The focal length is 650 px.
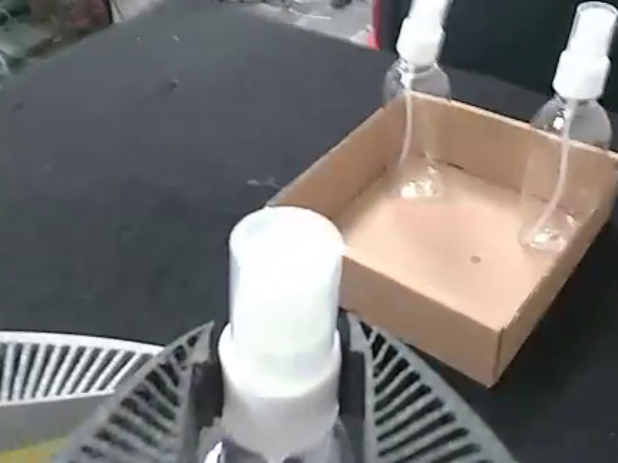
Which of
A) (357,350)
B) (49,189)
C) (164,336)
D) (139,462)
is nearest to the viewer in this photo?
(139,462)

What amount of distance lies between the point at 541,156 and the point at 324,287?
26.2 cm

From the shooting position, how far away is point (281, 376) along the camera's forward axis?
0.12 metres

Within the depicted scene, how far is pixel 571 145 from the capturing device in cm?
32.3

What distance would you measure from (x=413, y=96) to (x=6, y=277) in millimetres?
282

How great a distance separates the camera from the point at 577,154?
331 mm

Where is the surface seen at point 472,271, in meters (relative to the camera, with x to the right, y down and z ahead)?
(0.094, 0.023, 0.372)

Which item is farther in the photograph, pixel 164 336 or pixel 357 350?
pixel 164 336

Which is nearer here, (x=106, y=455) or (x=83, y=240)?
(x=106, y=455)

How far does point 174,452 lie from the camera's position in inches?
3.74

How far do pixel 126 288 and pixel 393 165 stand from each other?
19.0cm

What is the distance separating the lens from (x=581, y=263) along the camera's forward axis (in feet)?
1.21

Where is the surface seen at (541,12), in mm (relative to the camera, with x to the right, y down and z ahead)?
(226, -214, 636)

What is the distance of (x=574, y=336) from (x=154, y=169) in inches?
11.95

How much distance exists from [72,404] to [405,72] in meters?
0.27

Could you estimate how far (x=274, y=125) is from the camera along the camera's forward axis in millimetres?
492

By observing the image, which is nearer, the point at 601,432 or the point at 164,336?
the point at 601,432

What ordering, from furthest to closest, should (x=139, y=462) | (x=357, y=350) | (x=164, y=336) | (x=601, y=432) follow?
1. (x=164, y=336)
2. (x=601, y=432)
3. (x=357, y=350)
4. (x=139, y=462)

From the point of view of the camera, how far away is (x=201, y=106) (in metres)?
0.52

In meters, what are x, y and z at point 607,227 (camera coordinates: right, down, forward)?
(0.177, -0.003, 0.386)

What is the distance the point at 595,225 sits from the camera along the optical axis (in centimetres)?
36.2

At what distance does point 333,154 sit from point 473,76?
0.580 feet

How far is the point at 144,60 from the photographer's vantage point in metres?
0.58
